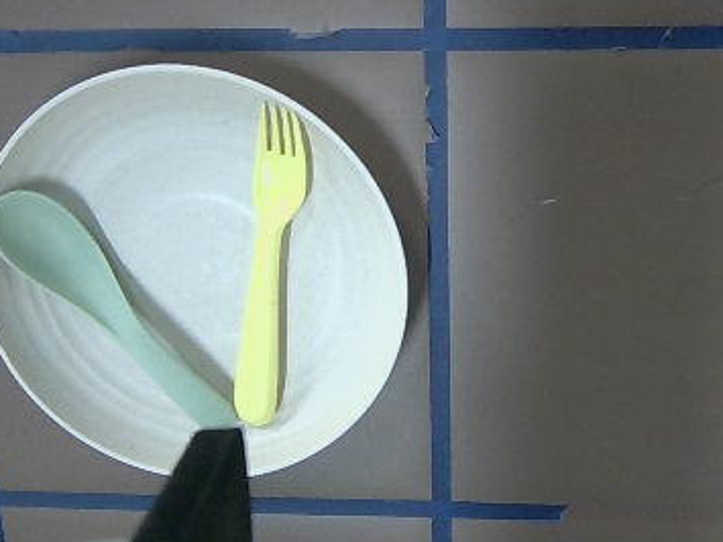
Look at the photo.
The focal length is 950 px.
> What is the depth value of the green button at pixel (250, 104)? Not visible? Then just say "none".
none
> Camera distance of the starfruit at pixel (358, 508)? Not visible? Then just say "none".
none
> Point to the pale-yellow fork. Not visible? Then just say "none".
(267, 267)
> From the camera, how far is the surface at (165, 265)?
Its depth is about 463 millimeters.
